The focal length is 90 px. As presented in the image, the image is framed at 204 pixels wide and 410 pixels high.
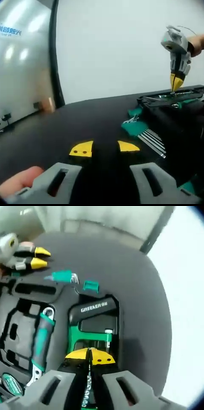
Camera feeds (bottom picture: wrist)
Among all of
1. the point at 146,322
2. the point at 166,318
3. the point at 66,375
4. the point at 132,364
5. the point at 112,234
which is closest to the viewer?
the point at 66,375

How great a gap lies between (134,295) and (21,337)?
293 millimetres

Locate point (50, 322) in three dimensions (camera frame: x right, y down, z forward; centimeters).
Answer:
(-8.3, 2.4, 12.8)

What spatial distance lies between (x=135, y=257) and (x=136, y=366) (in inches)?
17.92

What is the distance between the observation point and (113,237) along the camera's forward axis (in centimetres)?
45.7

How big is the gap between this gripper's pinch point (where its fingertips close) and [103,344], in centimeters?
2.1

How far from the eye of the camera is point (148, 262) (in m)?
0.420

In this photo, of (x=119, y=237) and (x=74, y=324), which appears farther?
(x=119, y=237)

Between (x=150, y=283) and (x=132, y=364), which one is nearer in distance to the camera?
(x=132, y=364)

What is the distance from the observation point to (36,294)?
0.139 meters

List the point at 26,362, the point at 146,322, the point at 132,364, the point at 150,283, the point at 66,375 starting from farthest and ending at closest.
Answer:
the point at 150,283
the point at 146,322
the point at 132,364
the point at 26,362
the point at 66,375

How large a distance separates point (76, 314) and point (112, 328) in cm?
6.9

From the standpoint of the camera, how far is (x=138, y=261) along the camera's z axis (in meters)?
0.375

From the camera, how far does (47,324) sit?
0.125m

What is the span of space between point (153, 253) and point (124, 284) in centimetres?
42.5

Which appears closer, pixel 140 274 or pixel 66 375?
pixel 66 375

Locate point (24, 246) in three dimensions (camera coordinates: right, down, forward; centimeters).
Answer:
(-22.8, -19.2, 14.7)

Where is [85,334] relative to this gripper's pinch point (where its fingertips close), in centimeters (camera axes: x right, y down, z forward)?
(-2.1, -1.1, 1.6)

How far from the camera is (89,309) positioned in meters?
0.159

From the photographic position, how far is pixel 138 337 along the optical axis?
0.199 metres

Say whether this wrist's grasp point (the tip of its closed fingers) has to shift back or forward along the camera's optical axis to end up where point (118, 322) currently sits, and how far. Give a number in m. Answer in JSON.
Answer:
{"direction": "forward", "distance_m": 0.039}

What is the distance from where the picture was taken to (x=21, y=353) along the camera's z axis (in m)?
0.088

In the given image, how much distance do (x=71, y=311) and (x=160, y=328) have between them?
10.60 inches

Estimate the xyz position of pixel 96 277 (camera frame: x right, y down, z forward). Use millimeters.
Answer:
(-14, -85, 242)

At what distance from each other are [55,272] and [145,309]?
0.276 meters

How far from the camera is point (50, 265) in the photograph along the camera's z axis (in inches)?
8.58

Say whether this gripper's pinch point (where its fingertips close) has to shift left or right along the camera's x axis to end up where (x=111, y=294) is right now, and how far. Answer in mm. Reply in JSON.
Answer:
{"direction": "right", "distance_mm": 25}
